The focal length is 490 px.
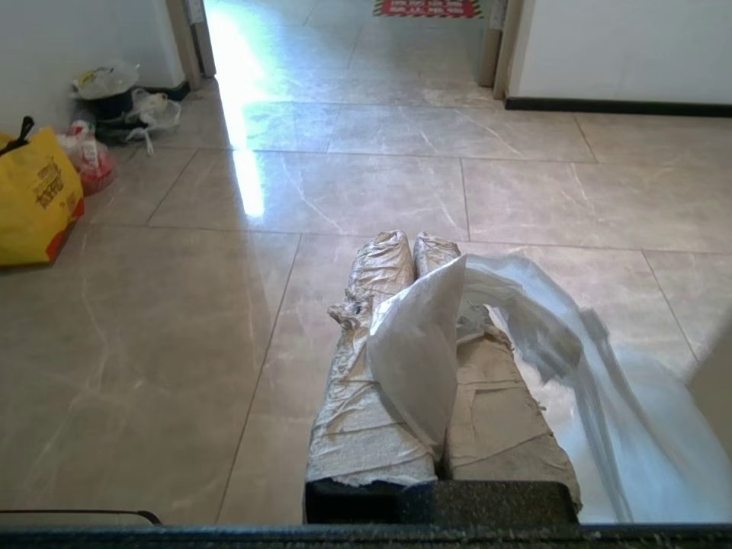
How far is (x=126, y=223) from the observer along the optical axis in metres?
1.268

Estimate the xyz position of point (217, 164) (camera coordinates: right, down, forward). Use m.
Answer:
(-0.449, -0.331, 1.489)

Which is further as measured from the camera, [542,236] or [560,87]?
[560,87]

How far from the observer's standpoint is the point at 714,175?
1439 mm

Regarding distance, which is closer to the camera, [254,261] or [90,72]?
[254,261]

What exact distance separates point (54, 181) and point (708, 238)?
1.583m

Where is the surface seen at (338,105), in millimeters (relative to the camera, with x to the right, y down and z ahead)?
(-105, -614, 1805)

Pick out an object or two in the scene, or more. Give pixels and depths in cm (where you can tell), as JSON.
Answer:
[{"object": "trash bag", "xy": [415, 367]}, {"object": "floor", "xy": [656, 313], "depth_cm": 102.8}]

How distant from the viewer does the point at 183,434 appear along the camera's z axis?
2.699 feet

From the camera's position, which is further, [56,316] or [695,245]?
[695,245]

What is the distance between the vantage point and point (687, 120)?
1711mm

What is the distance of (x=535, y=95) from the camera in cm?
173.5

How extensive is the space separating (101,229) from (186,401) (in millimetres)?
618

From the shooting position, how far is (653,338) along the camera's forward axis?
3.195 feet

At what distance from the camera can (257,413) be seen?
85.3 centimetres

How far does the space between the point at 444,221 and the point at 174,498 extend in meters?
0.859

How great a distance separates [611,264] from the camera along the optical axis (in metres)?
1.140

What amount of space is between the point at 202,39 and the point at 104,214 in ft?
3.140
